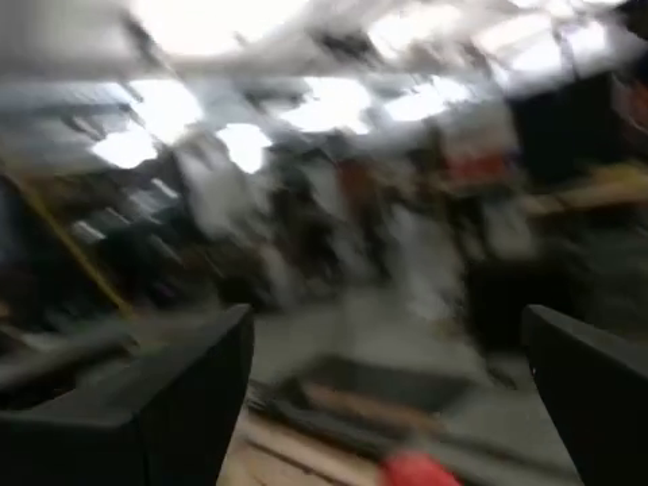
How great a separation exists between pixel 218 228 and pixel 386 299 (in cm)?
189.1

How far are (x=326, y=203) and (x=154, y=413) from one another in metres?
4.676

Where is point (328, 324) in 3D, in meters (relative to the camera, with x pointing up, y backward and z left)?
(-0.701, -3.789, -0.047)

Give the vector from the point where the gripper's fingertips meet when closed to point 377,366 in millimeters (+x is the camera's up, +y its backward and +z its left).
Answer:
(-748, -2610, -317)

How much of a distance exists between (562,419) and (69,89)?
4.645 meters

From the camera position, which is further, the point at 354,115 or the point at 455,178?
the point at 354,115

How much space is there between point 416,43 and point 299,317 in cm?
280.3

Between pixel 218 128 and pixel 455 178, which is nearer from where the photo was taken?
pixel 455 178

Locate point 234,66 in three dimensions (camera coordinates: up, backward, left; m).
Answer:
(1.715, -4.362, 0.866)

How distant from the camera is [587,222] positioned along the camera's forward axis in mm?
2610

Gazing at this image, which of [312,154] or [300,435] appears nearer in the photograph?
[300,435]

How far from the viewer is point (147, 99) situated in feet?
14.217

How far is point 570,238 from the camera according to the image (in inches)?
103.81

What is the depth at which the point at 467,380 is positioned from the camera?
7.398ft

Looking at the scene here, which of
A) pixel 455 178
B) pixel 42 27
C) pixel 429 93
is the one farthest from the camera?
pixel 429 93

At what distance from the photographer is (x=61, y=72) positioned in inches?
151.60

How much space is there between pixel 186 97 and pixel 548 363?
4772mm

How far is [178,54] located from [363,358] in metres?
3.150

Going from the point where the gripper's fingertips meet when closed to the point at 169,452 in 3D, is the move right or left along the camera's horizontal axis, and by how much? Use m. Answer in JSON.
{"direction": "left", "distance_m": 0.041}

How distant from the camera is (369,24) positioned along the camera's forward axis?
4191 millimetres

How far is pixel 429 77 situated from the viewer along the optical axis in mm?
4202

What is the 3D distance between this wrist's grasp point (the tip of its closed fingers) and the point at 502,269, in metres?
2.475

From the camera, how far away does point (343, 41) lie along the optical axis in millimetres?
4287

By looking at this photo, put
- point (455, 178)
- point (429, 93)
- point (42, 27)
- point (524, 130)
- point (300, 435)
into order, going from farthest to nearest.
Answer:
1. point (429, 93)
2. point (42, 27)
3. point (455, 178)
4. point (524, 130)
5. point (300, 435)

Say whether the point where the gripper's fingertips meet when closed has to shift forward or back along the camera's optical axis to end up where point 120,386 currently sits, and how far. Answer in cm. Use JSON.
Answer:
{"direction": "back", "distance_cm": 4.1}

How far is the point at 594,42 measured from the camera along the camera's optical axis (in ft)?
10.210

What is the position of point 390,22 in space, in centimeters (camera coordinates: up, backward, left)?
(207.2, -410.8, -63.2)
